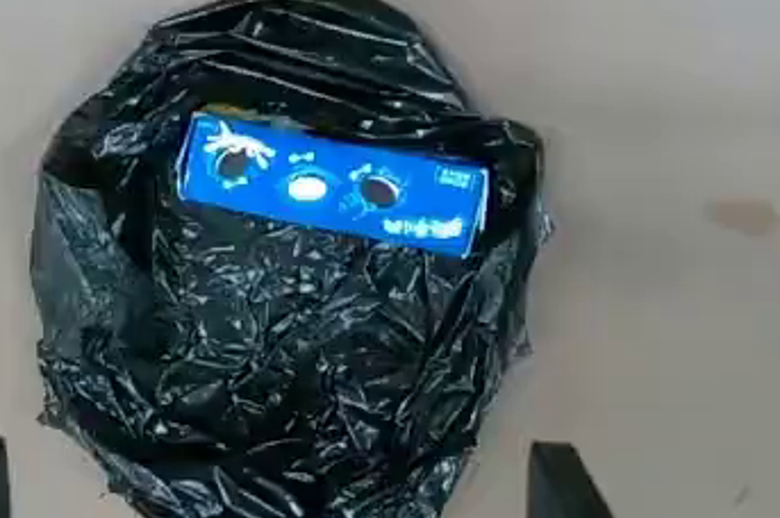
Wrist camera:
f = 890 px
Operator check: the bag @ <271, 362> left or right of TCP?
Left
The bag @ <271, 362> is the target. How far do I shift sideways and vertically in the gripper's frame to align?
Left: 3.2 centimetres; down: 13.4 centimetres
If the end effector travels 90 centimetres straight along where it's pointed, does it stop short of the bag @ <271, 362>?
Nope
